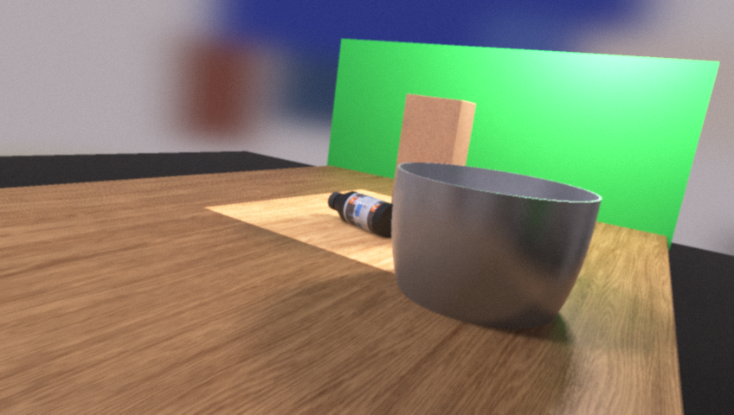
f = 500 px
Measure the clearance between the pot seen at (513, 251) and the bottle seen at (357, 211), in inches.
4.0 inches
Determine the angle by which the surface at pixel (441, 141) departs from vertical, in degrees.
0°
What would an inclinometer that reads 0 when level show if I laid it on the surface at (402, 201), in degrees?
89°
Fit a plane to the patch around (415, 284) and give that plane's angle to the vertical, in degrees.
15°
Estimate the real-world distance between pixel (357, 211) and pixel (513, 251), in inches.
13.4 inches
